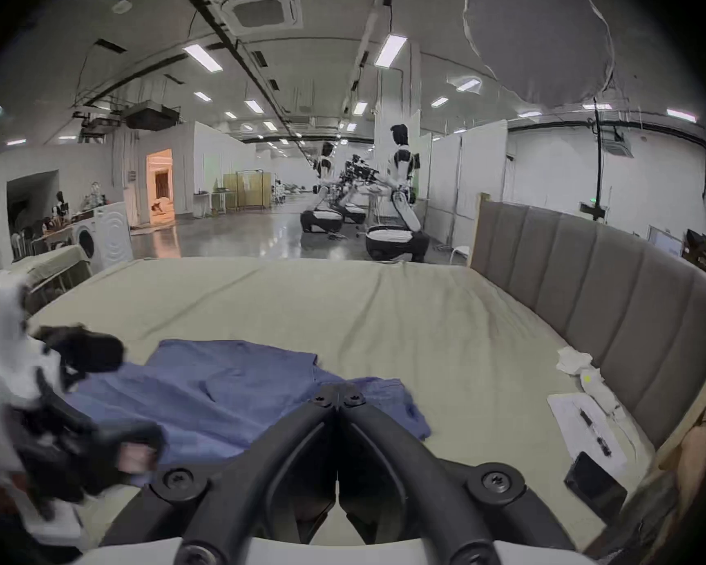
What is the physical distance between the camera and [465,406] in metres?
0.330

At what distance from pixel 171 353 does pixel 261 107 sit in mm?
8238

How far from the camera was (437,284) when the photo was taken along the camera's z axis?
83.4 cm

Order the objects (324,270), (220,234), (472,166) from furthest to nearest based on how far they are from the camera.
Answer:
(220,234)
(472,166)
(324,270)

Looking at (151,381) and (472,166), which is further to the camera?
(472,166)

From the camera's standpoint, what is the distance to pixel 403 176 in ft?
7.172

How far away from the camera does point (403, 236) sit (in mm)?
2417

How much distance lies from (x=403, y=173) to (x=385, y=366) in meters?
2.210

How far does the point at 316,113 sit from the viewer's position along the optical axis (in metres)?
6.776

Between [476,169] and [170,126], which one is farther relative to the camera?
[170,126]

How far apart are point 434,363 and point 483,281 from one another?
619mm

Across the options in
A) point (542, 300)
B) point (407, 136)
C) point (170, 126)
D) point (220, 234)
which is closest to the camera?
point (542, 300)

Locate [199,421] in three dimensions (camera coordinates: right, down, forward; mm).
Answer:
(-226, 206, 251)

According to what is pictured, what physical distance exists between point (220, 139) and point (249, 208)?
2746mm

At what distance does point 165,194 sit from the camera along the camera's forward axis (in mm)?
5465

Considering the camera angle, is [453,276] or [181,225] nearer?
[453,276]

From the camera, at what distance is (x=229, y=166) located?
21.146 feet

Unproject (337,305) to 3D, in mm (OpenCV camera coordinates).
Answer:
(-43, 63, 643)

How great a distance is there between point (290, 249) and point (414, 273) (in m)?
2.396

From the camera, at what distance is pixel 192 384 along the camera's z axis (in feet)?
1.016

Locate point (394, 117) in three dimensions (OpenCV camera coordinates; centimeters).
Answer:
(107.3, -409.8, 480.1)

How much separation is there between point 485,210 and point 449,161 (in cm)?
273.9

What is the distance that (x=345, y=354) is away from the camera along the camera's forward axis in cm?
45.0
